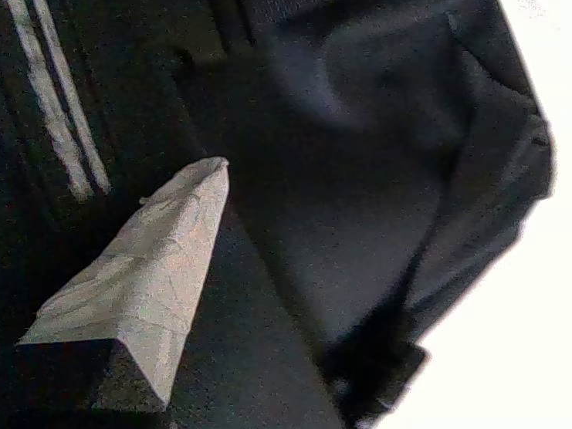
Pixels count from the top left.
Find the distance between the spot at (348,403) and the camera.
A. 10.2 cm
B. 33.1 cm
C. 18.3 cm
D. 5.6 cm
C. 18.3 cm
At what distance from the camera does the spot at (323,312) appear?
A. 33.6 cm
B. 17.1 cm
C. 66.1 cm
B. 17.1 cm
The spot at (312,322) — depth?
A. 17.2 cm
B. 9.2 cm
A. 17.2 cm
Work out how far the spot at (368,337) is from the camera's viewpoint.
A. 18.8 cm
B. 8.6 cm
A. 18.8 cm
